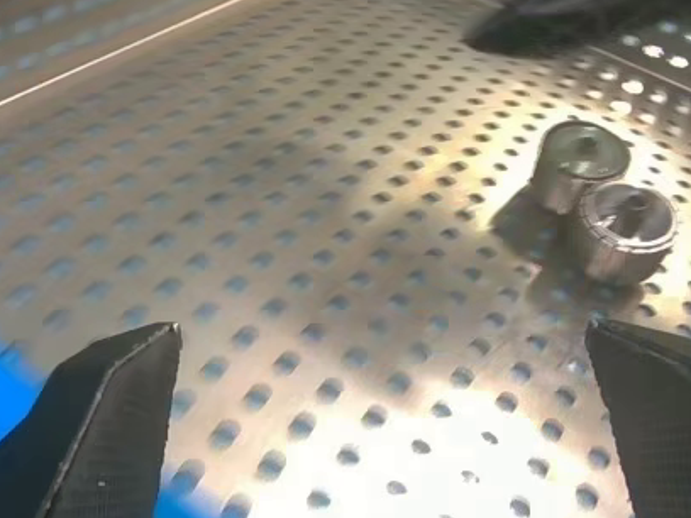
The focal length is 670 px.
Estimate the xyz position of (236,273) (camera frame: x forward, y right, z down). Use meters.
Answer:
(0.217, -0.036, 0.005)

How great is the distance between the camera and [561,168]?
0.890 ft

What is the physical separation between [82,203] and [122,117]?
0.177ft

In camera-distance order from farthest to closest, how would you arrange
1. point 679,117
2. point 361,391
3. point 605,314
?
point 679,117, point 605,314, point 361,391

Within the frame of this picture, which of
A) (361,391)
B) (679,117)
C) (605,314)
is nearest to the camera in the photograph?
(361,391)

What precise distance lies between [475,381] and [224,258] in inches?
3.54

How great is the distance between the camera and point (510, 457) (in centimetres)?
19.2

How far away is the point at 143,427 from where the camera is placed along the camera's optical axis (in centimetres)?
8.3

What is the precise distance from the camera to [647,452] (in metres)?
0.084

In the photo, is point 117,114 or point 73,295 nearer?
point 73,295

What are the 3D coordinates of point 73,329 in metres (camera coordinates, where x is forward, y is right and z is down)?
(0.188, -0.078, 0.020)

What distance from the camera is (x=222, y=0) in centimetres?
34.5

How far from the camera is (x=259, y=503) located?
163mm

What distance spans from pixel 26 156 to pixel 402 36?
21.5 cm

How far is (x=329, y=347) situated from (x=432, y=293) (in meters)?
0.047

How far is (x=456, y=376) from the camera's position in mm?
208

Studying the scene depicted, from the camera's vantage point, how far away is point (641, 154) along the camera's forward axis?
335 mm

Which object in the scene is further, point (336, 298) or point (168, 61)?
point (168, 61)

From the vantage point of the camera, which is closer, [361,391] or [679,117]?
[361,391]

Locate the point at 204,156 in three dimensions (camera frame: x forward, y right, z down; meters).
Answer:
(0.257, -0.054, -0.039)

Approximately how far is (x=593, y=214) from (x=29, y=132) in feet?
0.697

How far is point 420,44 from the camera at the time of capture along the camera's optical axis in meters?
0.365

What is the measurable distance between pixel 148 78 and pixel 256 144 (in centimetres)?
6.0
